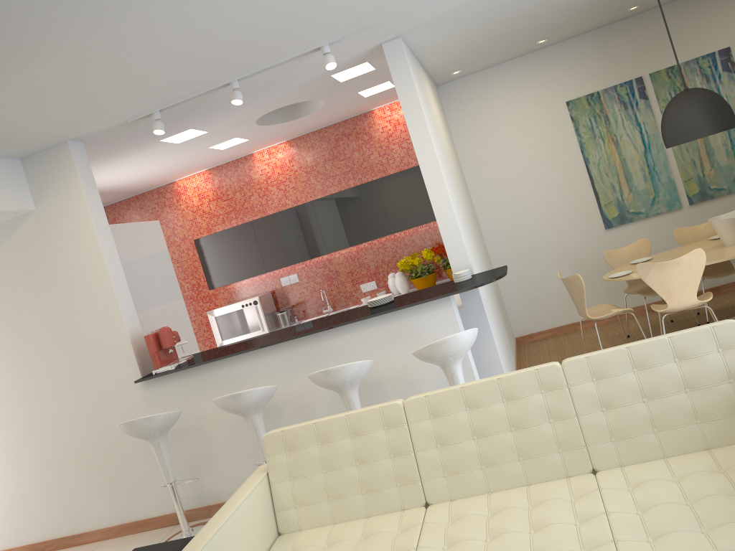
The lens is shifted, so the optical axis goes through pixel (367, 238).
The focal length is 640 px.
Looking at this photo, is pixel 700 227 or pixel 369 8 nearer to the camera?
pixel 369 8

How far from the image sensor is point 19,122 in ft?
14.1

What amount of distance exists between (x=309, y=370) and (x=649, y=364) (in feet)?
8.45

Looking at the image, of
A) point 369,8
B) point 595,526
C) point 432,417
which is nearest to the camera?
point 595,526

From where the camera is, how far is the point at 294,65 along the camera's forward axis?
497 cm

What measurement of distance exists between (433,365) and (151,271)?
115 inches

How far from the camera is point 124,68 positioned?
155 inches

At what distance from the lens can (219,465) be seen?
4966mm

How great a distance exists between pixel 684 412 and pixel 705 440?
14 cm

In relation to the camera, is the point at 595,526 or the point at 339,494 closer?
the point at 595,526

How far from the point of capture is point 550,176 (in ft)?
23.7

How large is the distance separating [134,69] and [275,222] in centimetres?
375

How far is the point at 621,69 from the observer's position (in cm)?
699

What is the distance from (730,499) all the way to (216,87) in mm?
4159

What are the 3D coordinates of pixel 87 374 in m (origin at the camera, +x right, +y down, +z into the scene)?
(-2.28, 1.11, 5.18)

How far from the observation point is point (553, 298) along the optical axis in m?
7.33

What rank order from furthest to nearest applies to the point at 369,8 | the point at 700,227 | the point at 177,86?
1. the point at 700,227
2. the point at 177,86
3. the point at 369,8

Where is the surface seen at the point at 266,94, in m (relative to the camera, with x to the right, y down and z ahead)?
(-0.88, -1.25, 5.54)

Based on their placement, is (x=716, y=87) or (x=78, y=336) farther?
(x=716, y=87)

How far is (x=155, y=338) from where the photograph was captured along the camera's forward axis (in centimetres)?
499

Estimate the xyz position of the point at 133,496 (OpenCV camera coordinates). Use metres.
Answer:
(-1.90, 2.10, 5.16)

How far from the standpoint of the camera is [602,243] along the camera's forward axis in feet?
23.5

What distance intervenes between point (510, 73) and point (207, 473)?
5236 mm
